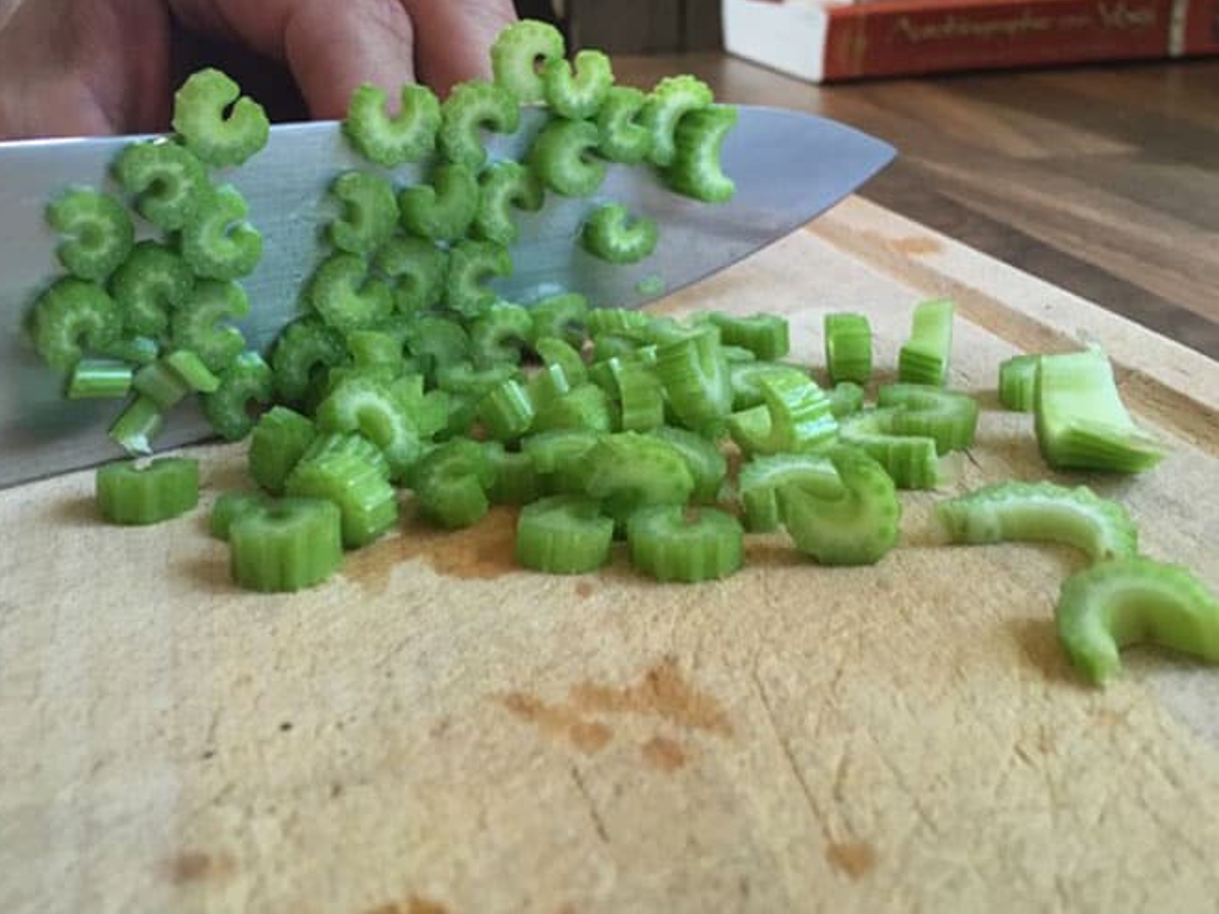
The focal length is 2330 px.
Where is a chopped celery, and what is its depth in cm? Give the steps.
Position in the image: (1040, 518)
Edge pixels: (936, 507), (1136, 528)
Apparent span = √((1136 - 936)² + (528 - 507)²) = 201 px
True span ≈ 2.9 cm
Distance = focal length × true span / apparent span = 2330 × 2.9 / 201 = 33.6 cm
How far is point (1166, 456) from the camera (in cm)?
36.5
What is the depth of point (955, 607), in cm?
32.5
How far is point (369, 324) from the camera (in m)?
0.41
